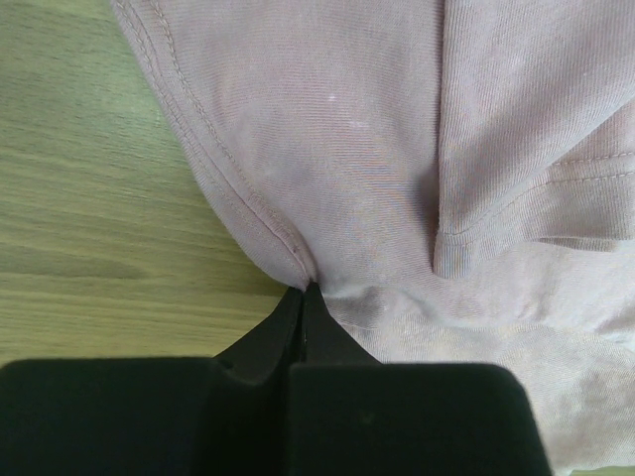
depth order the spot at (448, 404) vs the spot at (516, 201) - farther: the spot at (516, 201)
depth order the spot at (321, 223) vs the spot at (591, 365) - farther: the spot at (591, 365)
camera-to-spot at (322, 253) distance: 5.5 inches
distance the spot at (448, 404) to the spot at (591, 365): 8.5 inches
spatial distance the spot at (322, 253) to the spot at (618, 161): 3.8 inches
measured depth of the spot at (618, 161): 4.5 inches
